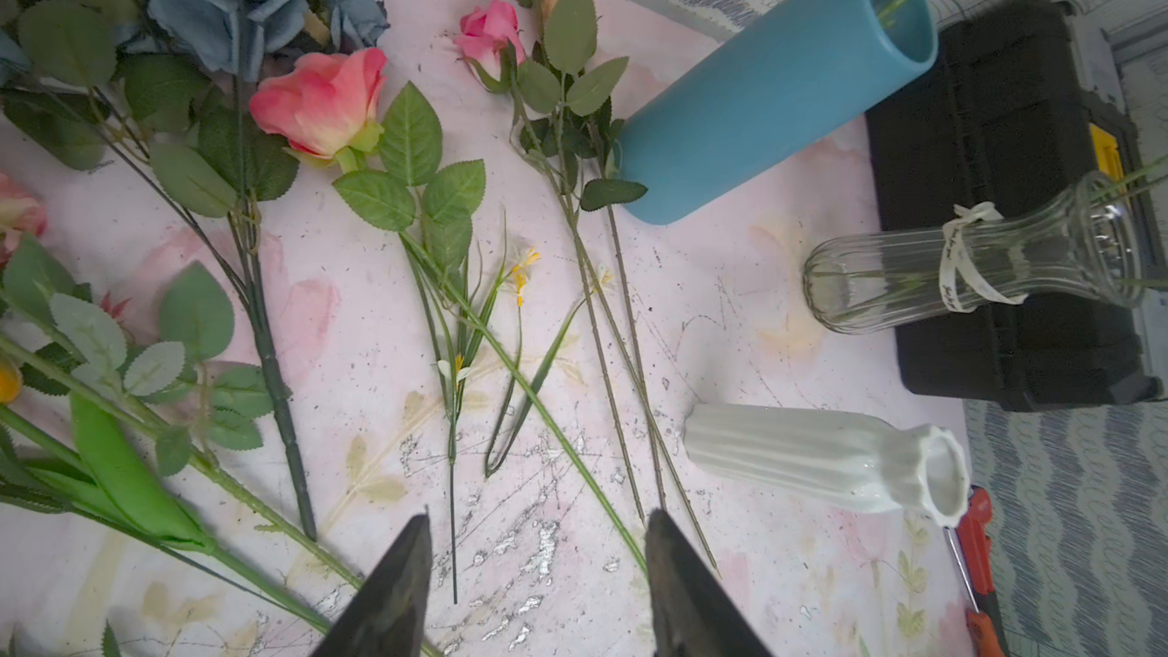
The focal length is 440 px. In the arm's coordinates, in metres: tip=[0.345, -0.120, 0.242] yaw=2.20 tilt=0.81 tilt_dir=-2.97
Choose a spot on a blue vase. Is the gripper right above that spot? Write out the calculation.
Blue vase: pixel (813, 64)
Going straight down, the gripper lands at: (399, 446)
Gap right in the picture: about 0.178 m
Gap up in the picture: about 0.196 m
Picture right, in the arm's axes = (cos(yaw), sin(yaw)) = (cos(2.20), sin(2.20)) = (-0.589, 0.808)
Picture up, in the arm's axes = (-sin(yaw), cos(yaw)) = (-0.808, -0.589)
Move = gap right * picture right + gap up * picture up = 0.178 * (-0.589, 0.808) + 0.196 * (-0.808, -0.589) = (-0.263, 0.028) m
New position = tip + move = (0.345, -0.120) + (-0.263, 0.028) = (0.082, -0.092) m
Distance to move = sqrt((-0.263)^2 + 0.028^2) = 0.264 m
Lined up (within 0.02 m)? 0.264 >= 0.02, so no
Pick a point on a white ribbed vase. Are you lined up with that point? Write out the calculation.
White ribbed vase: pixel (855, 462)
Going straight down, the gripper lands at: (399, 446)
Gap right in the picture: about 0.247 m
Gap up in the picture: about -0.006 m
Picture right, in the arm's axes = (cos(yaw), sin(yaw)) = (cos(2.20), sin(2.20)) = (-0.589, 0.808)
Picture up, in the arm's axes = (-sin(yaw), cos(yaw)) = (-0.808, -0.589)
Move = gap right * picture right + gap up * picture up = 0.247 * (-0.589, 0.808) + (-0.006) * (-0.808, -0.589) = (-0.141, 0.203) m
New position = tip + move = (0.345, -0.120) + (-0.141, 0.203) = (0.204, 0.083) m
Distance to move = sqrt((-0.141)^2 + 0.203^2) = 0.247 m
Lined up (within 0.02 m)? 0.247 >= 0.02, so no
